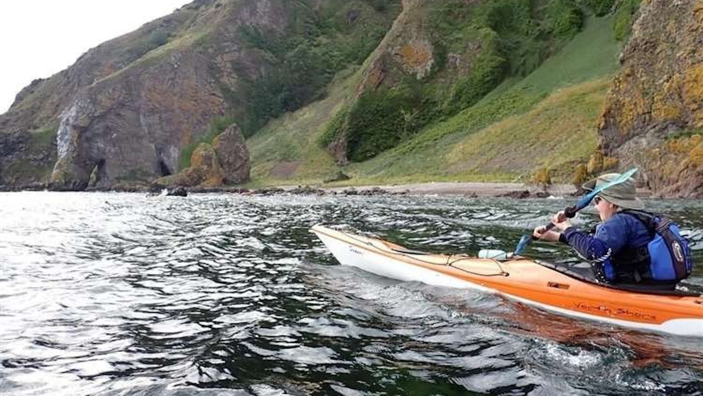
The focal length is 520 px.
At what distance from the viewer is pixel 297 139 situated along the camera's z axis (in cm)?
7931

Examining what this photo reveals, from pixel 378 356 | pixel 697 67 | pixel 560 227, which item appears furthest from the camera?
pixel 697 67

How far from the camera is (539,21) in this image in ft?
229

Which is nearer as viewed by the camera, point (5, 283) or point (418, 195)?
point (5, 283)

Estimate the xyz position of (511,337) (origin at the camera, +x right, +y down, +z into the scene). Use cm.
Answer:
(183, 159, 598)

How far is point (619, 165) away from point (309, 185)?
31.2m

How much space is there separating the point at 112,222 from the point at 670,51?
29.1 metres

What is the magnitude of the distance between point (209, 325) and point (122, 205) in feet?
99.0

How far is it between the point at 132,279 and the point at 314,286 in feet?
11.5

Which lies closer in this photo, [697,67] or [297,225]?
[297,225]

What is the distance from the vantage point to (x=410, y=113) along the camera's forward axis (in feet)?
230

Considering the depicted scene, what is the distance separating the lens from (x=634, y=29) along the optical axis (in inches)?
1228

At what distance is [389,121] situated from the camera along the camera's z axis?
2776 inches

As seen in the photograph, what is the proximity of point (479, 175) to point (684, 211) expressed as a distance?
24.3 meters

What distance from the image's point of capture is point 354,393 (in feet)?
14.3

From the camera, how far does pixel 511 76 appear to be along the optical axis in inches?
2544

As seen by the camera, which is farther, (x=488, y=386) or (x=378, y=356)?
(x=378, y=356)

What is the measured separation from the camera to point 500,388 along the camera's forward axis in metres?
4.52

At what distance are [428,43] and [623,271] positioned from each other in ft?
232

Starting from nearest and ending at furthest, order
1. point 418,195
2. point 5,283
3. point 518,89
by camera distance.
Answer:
point 5,283 → point 418,195 → point 518,89

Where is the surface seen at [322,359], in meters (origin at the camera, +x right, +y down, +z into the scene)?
(-0.30, 1.62, 5.27)

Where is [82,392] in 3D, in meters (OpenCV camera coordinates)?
(-2.29, 1.65, 4.43)

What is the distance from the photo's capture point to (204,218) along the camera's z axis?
894 inches
